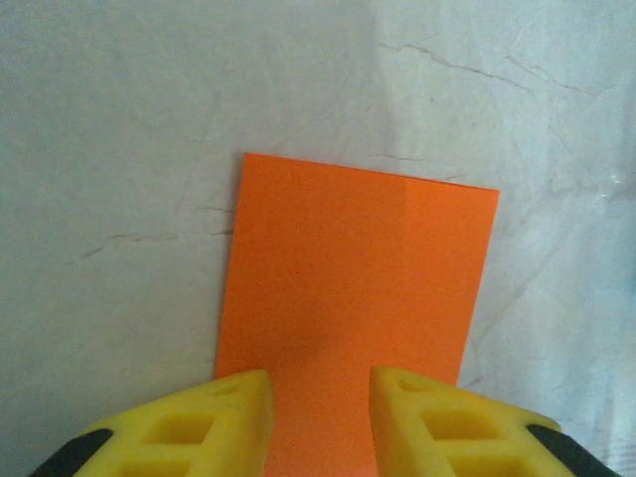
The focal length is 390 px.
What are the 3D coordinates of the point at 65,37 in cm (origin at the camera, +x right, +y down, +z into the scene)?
(-3.6, -3.0, 5.6)

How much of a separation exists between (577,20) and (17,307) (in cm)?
18.7

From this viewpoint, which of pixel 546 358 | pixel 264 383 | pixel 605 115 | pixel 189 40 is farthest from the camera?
pixel 546 358

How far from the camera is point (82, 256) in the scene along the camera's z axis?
0.064 metres

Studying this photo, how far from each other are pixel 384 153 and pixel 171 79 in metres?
0.054

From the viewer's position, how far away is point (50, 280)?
62mm

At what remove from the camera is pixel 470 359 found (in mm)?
150

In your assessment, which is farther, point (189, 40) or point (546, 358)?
point (546, 358)

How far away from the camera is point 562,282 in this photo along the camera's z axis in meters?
0.188

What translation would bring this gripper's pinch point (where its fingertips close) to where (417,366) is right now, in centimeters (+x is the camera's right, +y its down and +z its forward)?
(3.4, 0.6, 3.4)

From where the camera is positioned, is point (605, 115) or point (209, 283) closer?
point (209, 283)

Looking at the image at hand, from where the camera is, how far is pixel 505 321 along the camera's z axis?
16.0cm

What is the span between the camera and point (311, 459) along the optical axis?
0.108 m

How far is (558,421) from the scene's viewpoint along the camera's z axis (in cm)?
23.3

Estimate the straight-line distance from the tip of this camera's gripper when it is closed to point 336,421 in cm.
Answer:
2.5

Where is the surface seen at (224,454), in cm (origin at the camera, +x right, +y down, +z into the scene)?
(-1.3, 3.2, 5.7)

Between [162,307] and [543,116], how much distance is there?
143 millimetres

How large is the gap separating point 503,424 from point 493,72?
0.330 feet

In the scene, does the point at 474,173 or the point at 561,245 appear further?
the point at 561,245

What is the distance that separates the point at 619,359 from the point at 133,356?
34.3cm

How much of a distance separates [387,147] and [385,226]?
0.066 feet

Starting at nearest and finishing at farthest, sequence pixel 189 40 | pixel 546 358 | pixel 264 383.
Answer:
1. pixel 189 40
2. pixel 264 383
3. pixel 546 358

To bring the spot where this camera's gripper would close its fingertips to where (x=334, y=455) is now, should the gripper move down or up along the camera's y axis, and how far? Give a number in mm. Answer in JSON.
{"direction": "down", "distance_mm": 28}

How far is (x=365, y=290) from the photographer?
0.104 metres

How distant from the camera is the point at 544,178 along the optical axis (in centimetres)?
15.2

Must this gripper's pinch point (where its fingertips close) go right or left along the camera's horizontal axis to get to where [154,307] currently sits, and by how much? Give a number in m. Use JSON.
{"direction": "left", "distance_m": 0.031}

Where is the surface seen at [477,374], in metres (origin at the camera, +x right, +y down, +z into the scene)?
(0.067, 0.054, 0.156)
